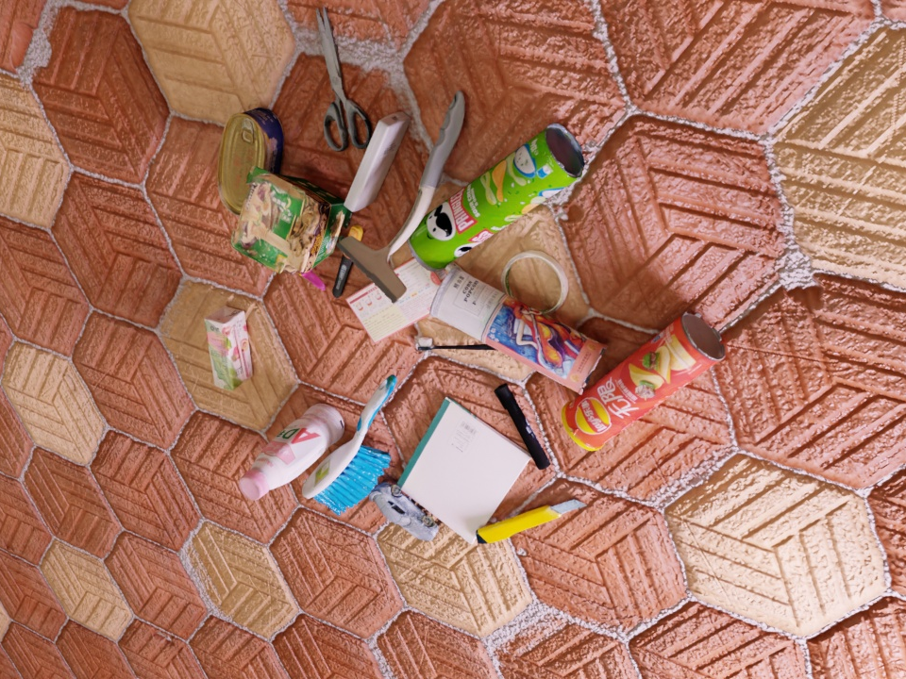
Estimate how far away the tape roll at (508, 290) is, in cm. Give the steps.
Edges: (506, 263), (567, 296)
Actual size across the line of sight ≈ 8.7 cm
Apparent size = √((567 - 506)² + (296 - 263)²) = 69 px
Focal length ≈ 870 px
Distance from the camera = focal length × actual size / apparent size = 870 × 8.7 / 69 = 109.7 cm
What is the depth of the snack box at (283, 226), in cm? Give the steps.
Edges: (245, 199), (348, 227)
Actual size across the line of sight ≈ 14.2 cm
Apparent size = √((348 - 245)² + (227 - 199)²) = 107 px
Distance from the camera = focal length × actual size / apparent size = 870 × 14.2 / 107 = 115.5 cm
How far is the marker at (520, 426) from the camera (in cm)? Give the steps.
Edges: (499, 385), (547, 467)
Actual size across the line of sight ≈ 13.0 cm
Apparent size = √((547 - 499)² + (467 - 385)²) = 95 px
Distance from the camera = focal length × actual size / apparent size = 870 × 13.0 / 95 = 119.1 cm
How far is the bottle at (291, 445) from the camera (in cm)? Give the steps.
Edges: (244, 496), (336, 409)
Actual size across the line of sight ≈ 18.7 cm
Apparent size = √((336 - 244)² + (496 - 409)²) = 127 px
Distance from the camera = focal length × actual size / apparent size = 870 × 18.7 / 127 = 128.1 cm
